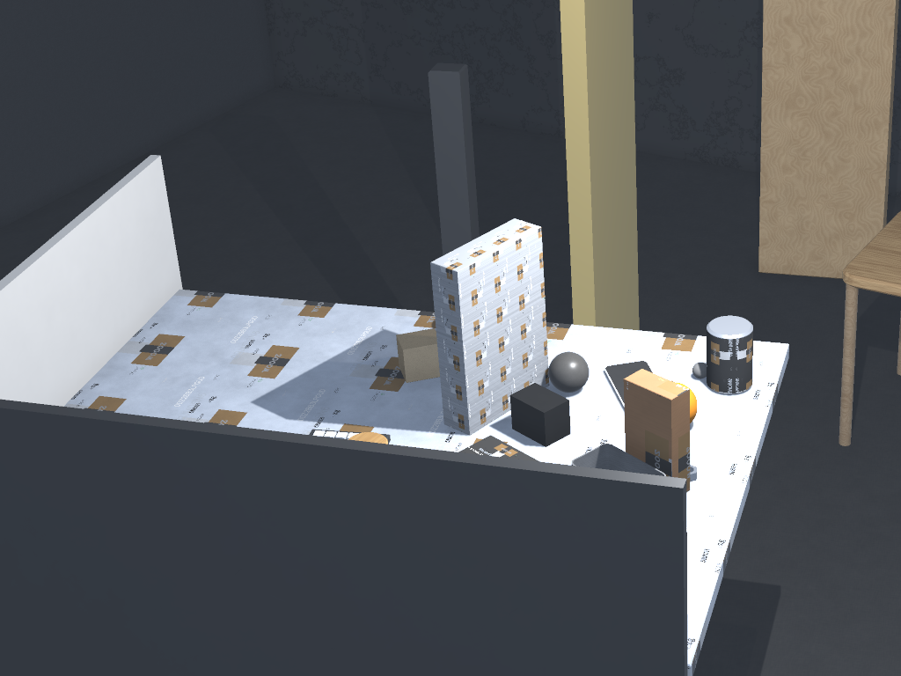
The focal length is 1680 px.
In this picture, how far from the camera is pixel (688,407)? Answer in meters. 2.42
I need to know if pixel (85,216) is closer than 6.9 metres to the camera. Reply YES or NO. YES
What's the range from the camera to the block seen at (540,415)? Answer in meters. 2.60
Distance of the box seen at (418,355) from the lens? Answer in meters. 2.81
